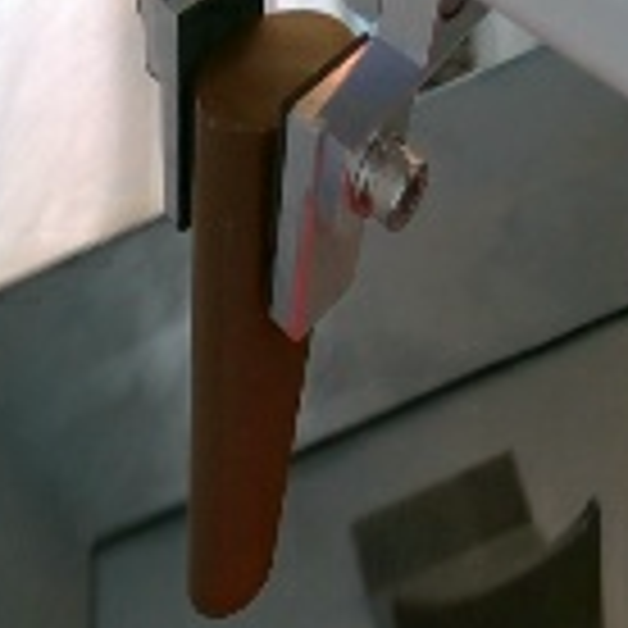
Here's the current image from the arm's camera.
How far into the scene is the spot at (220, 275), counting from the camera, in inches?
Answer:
5.3 in
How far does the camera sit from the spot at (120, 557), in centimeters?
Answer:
58.1 cm
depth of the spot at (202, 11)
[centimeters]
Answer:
12.4 cm
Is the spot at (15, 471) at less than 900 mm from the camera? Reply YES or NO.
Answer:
YES
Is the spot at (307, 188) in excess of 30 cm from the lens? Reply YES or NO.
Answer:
NO
